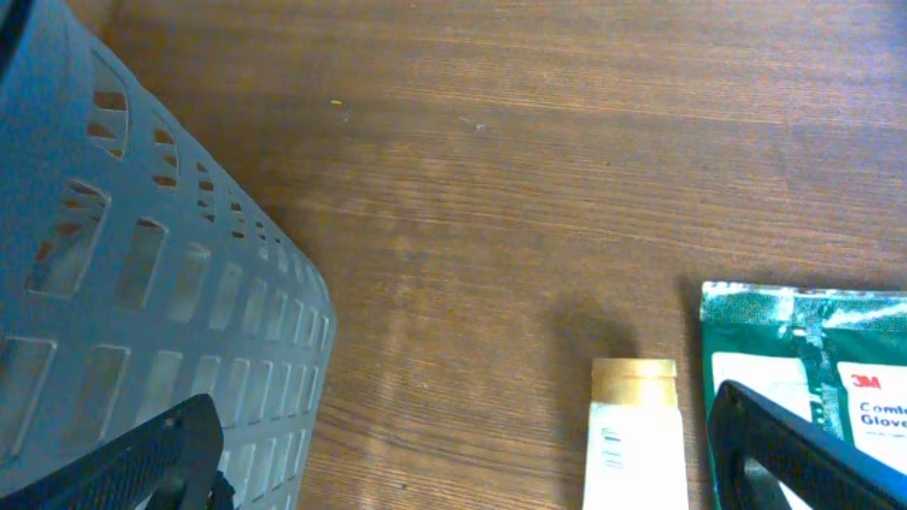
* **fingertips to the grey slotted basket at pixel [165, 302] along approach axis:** 5.4 cm
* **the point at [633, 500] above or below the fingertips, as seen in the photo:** Below
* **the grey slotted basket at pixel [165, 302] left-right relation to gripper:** Left
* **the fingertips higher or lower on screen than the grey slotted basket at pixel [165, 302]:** Lower
